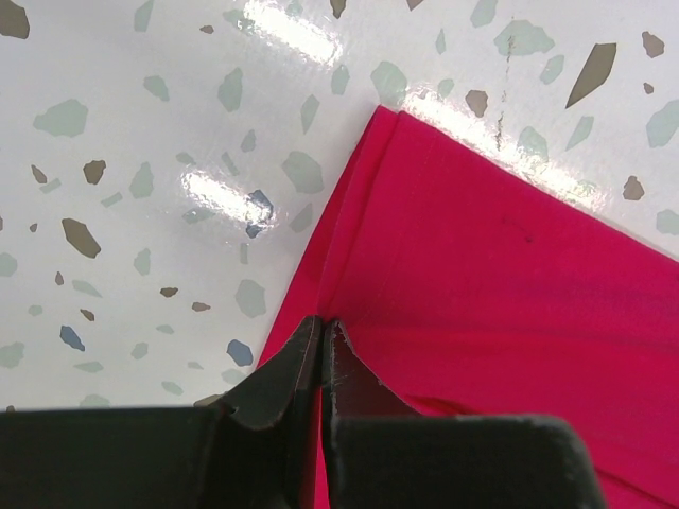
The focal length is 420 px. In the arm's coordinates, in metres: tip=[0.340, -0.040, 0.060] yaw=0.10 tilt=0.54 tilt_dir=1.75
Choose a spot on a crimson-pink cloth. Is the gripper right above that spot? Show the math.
Crimson-pink cloth: at (489, 299)
Spot straight below the gripper: (330, 289)
Gap right in the image: about 0.070 m
Gap up in the image: about -0.004 m
Image right, in the arm's axes = (cos(yaw), sin(yaw)) = (cos(0.10), sin(0.10)) = (0.995, 0.100)
Image up, in the arm's axes = (-sin(yaw), cos(yaw)) = (-0.100, 0.995)
Move = gap right * image right + gap up * image up = 0.070 * (0.995, 0.100) + (-0.004) * (-0.100, 0.995) = (0.070, 0.003) m
Target = tip + move = (0.340, -0.040) + (0.070, 0.003) = (0.410, -0.037) m
Distance to move = sqrt(0.070^2 + 0.003^2) = 0.070 m
Lined up (within 0.02 m)? 0.070 >= 0.02, so no
